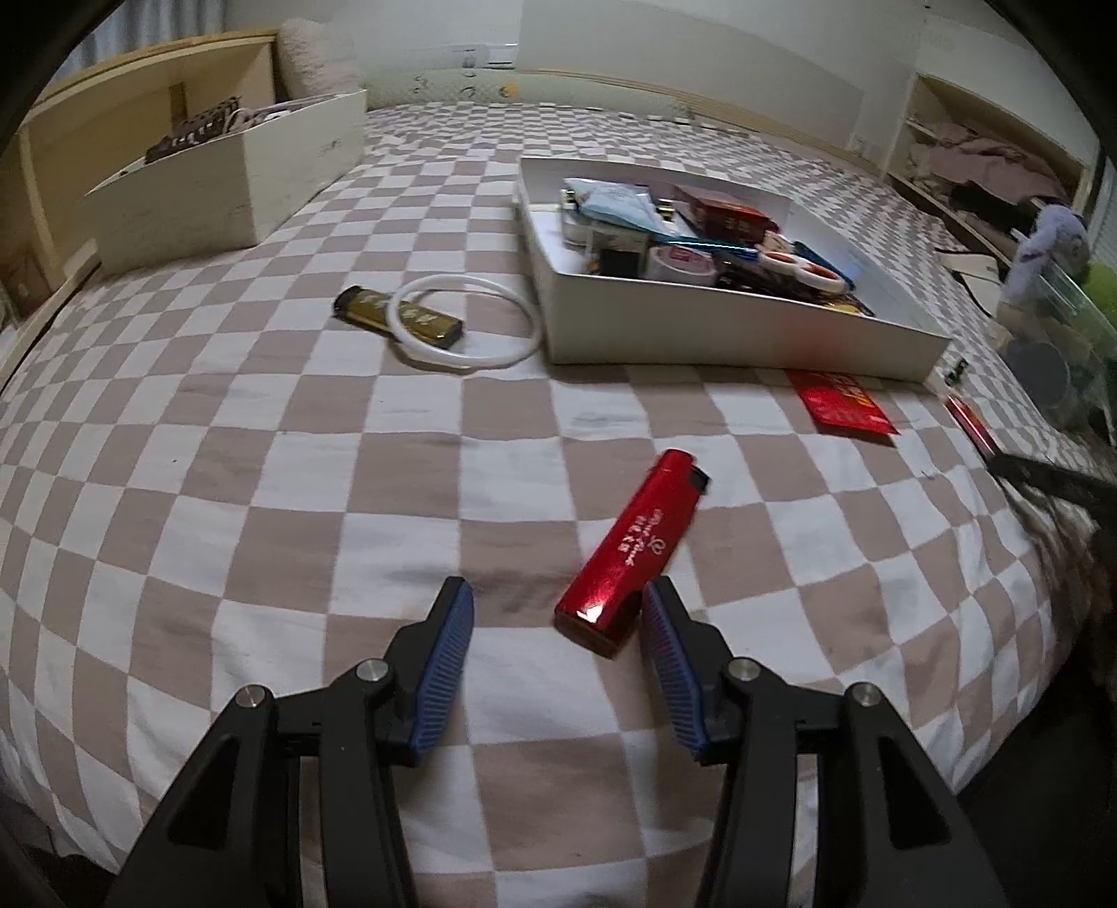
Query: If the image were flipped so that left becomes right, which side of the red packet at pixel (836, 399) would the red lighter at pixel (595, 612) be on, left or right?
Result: right
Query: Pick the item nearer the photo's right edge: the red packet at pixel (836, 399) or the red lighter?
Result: the red packet
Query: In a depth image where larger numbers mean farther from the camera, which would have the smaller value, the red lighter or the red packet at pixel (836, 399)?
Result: the red lighter
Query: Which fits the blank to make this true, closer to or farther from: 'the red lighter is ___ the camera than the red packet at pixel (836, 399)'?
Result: closer to
